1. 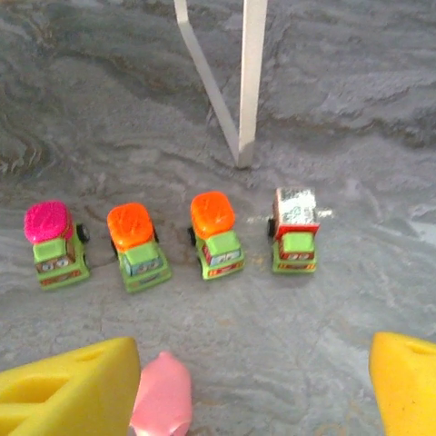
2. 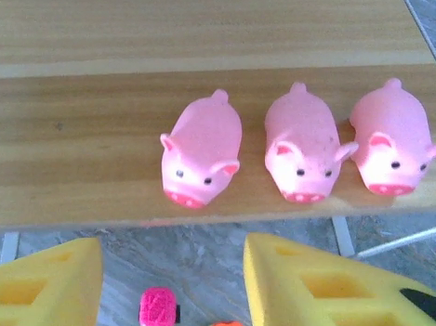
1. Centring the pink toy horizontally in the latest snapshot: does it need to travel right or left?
Left
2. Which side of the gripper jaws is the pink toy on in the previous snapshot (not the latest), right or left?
Left
